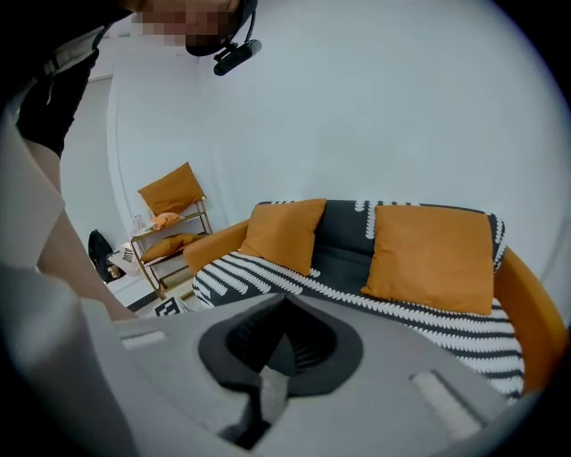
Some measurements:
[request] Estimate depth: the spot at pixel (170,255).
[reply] It's roughly 35.3 in from the lens.
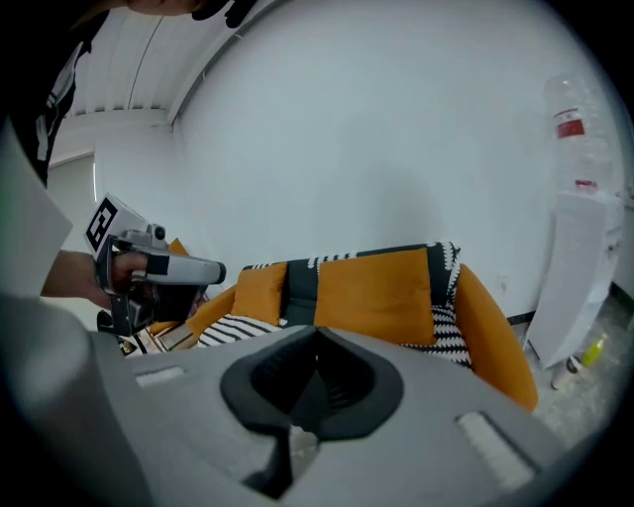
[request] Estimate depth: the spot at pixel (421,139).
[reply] It's roughly 18.8 in from the lens.
